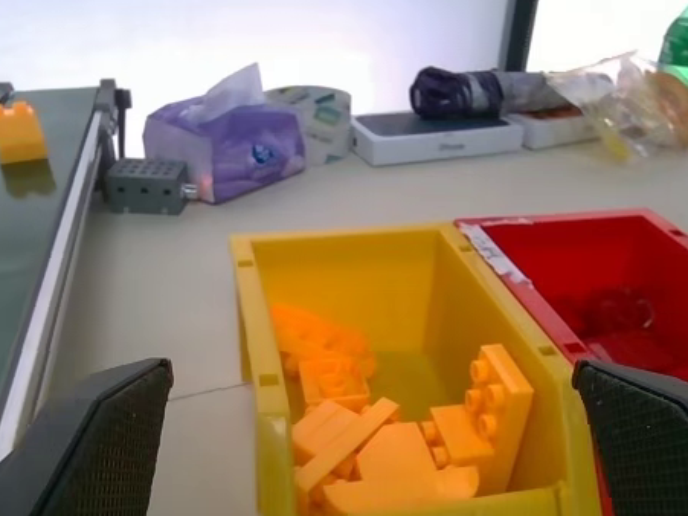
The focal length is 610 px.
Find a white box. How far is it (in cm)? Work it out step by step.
Pixel: (385, 136)
Edge pixels: (352, 142), (521, 127)
Span in the image = sqrt((521 - 352)^2 + (142 - 127)^2) = 170 px
Physical span: about 18.3 cm
Depth = focal length * physical span / span in the image = 610 * 18.3 / 170 = 65.7 cm
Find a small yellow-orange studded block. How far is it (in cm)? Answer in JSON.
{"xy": [16, 129], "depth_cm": 41.7}
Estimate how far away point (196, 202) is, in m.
0.53
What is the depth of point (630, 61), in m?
0.65
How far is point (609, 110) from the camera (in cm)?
61.3
